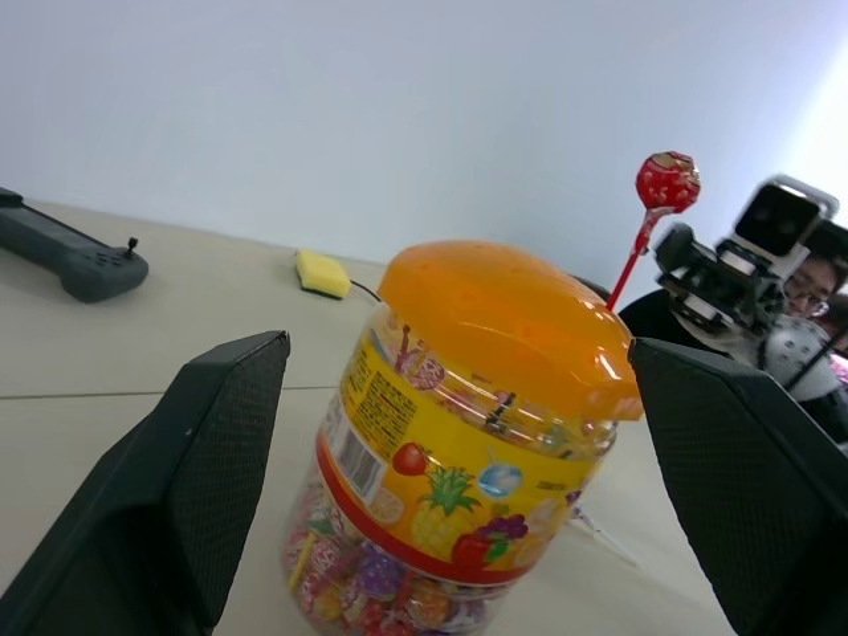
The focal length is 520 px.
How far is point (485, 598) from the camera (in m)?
0.200
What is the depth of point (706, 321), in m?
0.344
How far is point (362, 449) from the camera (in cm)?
18.9
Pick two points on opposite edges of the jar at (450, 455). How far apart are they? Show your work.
Real size ≈ 10.1 cm
Endpoints: (330, 405), (574, 507)
Size in pixels = √((574 - 330)² + (507 - 405)²) = 264 px
